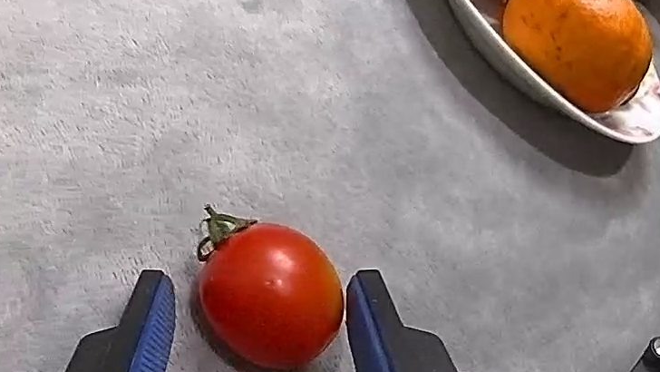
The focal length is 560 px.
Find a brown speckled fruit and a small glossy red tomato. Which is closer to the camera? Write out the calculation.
Brown speckled fruit: at (577, 28), depth ≈ 19.7 cm
Small glossy red tomato: at (269, 290), depth ≈ 11.1 cm
Compare the depths: 11.1 < 19.7
Answer: small glossy red tomato
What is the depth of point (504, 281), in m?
0.173
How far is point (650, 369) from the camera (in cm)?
12.1
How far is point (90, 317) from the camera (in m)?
0.116
